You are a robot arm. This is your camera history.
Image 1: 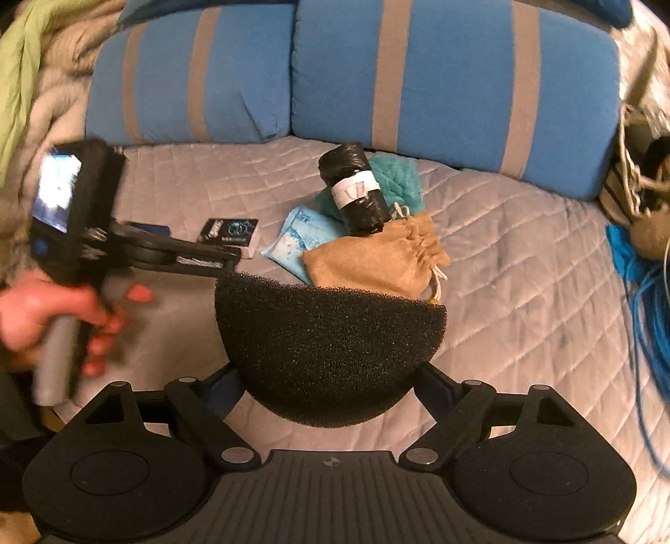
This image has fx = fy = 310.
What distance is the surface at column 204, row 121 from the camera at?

523mm.

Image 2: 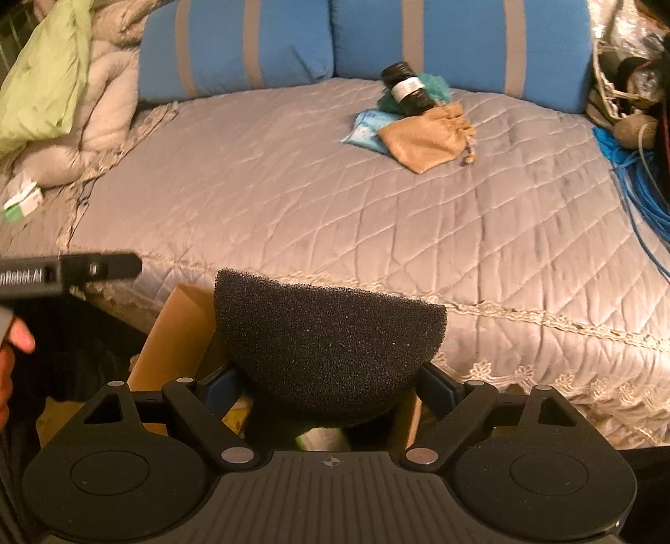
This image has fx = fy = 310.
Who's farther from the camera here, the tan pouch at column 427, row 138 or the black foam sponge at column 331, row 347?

The tan pouch.

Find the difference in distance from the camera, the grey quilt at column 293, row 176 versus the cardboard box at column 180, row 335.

93mm.

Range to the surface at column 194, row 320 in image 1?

288mm.

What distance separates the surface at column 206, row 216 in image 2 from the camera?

378mm.

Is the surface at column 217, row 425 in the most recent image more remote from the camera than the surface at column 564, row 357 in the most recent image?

No.

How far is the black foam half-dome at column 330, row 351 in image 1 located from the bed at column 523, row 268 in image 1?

283mm.

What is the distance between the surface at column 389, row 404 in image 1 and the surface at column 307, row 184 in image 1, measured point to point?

375mm.

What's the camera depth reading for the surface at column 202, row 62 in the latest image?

589mm.

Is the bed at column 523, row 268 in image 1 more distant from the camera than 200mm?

Yes.

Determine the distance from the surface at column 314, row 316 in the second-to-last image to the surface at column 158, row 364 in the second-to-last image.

209mm.

